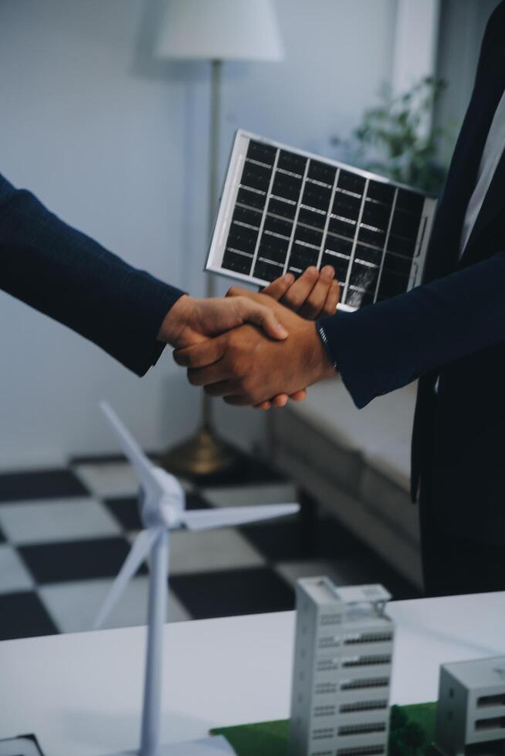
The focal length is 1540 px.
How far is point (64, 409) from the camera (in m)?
4.35
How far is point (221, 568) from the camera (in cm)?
350.9
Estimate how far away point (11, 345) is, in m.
4.22
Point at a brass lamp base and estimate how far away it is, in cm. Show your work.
Position in the image: (200, 455)
Endpoints: (160, 463), (235, 449)
Size in the image = √((235 − 160)² + (463 − 449)²) = 76 px
Real size ≈ 20.7 cm
Depth = focal length × real size / size in the image = 1540 × 20.7 / 76 = 419.4 cm
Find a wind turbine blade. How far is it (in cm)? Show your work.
Position in the image: (235, 514)
Endpoints: (181, 521), (298, 508)
Size in the image = √((298 − 181)² + (521 − 508)²) = 118 px
Real size ≈ 11.3 cm
Depth = focal length × real size / size in the image = 1540 × 11.3 / 118 = 147.5 cm
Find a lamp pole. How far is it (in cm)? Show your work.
Position in the image: (207, 438)
Endpoints: (198, 475), (216, 59)
Size in the image = √((216 − 198)² + (475 − 59)²) = 416 px
Real size ≈ 114.5 cm
Depth = focal length × real size / size in the image = 1540 × 114.5 / 416 = 423.9 cm
